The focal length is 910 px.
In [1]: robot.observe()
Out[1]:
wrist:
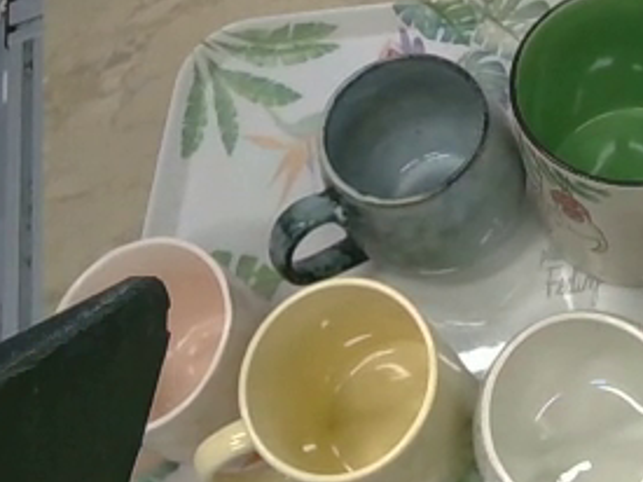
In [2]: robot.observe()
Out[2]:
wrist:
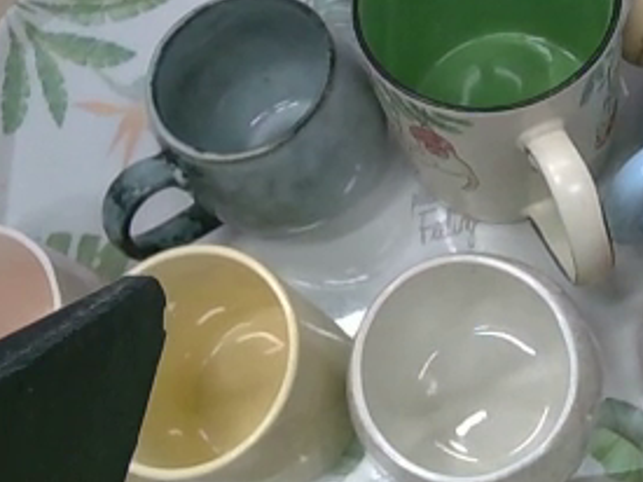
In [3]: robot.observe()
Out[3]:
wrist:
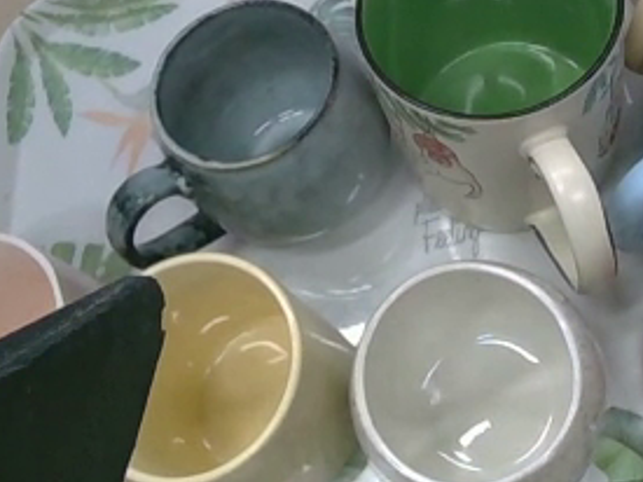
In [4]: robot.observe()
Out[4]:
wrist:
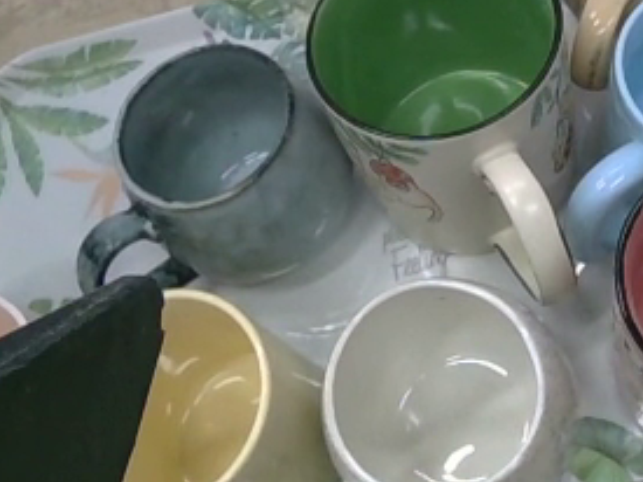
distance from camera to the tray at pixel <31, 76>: 54.9 cm.
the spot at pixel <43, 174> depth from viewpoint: 52.3 cm.
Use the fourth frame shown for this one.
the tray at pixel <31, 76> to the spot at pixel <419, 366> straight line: 30.0 cm.
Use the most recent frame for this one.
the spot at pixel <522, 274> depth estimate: 37.7 cm.
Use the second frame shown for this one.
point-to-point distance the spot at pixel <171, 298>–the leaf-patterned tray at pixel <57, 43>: 22.2 cm.
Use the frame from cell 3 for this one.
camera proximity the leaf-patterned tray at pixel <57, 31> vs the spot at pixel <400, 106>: The spot at pixel <400, 106>.
